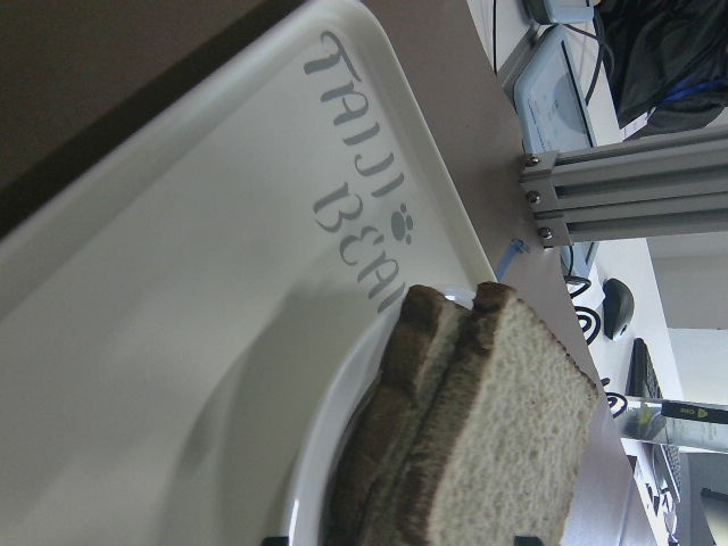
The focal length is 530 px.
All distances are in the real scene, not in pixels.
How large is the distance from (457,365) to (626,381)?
0.949m

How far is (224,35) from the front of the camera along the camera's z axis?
185mm

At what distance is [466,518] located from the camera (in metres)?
0.170

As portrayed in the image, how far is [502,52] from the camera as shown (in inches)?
24.65

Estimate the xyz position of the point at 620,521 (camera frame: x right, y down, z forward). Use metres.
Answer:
(0.267, 0.256, 0.550)

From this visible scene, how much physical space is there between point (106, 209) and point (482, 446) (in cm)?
13.9

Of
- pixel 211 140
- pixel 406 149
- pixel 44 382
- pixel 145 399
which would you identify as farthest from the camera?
pixel 406 149

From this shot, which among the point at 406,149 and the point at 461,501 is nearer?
the point at 461,501

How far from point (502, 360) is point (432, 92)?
17.0cm

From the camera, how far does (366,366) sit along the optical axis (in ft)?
0.635

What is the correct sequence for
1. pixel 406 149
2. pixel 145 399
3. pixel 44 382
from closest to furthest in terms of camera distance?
pixel 44 382, pixel 145 399, pixel 406 149

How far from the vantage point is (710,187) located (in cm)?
32.3

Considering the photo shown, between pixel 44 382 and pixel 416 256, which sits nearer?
pixel 44 382

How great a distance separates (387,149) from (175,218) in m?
0.122

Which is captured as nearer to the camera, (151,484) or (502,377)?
(151,484)

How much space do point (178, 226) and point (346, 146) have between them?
93 millimetres

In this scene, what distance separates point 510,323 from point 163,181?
0.126 metres

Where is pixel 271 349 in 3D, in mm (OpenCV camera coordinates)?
(-35, 27, 197)

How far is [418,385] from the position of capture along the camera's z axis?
18.0cm

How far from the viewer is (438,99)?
29.8 centimetres

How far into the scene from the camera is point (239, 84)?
188 mm

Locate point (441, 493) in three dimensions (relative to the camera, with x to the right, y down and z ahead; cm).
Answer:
(2.4, 6.7, 16.3)

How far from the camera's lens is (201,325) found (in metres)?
0.175
